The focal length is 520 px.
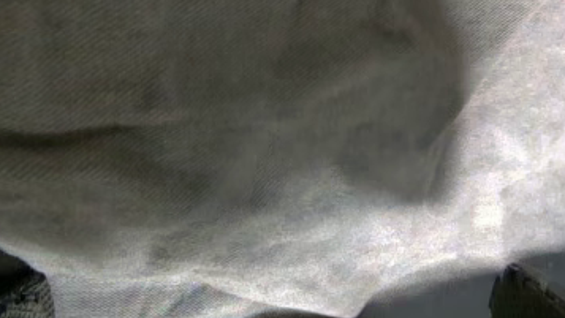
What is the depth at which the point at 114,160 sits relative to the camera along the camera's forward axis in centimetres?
8.5

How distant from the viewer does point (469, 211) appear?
12.9cm

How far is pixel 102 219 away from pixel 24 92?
2.5cm

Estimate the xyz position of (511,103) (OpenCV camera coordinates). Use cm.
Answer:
(5.1, -1.2, 11.4)

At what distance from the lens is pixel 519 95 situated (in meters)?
0.114

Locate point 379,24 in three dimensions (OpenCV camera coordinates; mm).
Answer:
(18, -25, 93)

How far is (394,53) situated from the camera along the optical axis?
9.7 centimetres

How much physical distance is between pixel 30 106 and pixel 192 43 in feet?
0.087

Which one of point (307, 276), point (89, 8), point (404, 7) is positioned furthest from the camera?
point (307, 276)

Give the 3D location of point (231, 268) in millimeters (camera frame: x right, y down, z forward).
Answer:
(-10, 22, 107)

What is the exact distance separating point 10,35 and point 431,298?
0.404 feet

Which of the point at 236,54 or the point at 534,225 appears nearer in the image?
the point at 236,54

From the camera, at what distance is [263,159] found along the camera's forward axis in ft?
0.318

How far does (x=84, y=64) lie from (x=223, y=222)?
39mm

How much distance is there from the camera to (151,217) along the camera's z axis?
9.1cm

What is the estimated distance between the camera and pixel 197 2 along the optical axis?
0.259ft

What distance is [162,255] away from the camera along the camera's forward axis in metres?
0.097

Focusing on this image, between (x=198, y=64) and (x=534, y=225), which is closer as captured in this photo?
(x=198, y=64)

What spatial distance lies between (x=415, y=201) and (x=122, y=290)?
6.5 centimetres

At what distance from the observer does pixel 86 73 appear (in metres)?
0.076

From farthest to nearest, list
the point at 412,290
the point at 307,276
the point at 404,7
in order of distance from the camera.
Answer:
the point at 412,290, the point at 307,276, the point at 404,7

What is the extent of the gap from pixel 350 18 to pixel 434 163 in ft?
0.136

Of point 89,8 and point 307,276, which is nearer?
point 89,8
